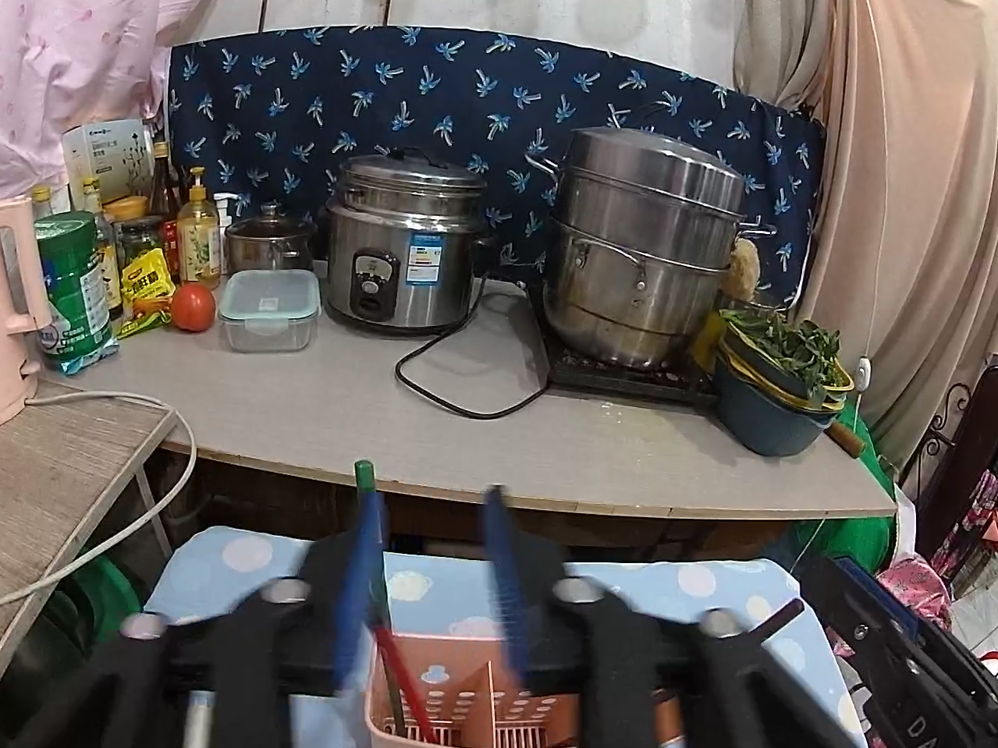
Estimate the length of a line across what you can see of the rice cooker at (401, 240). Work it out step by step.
True span ≈ 23.2 cm
Edge pixels: (329, 240), (481, 240)
Span in pixels = 481 - 329 = 152 px
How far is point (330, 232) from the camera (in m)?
0.711
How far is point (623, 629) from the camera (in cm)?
6.5
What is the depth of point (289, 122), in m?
0.861
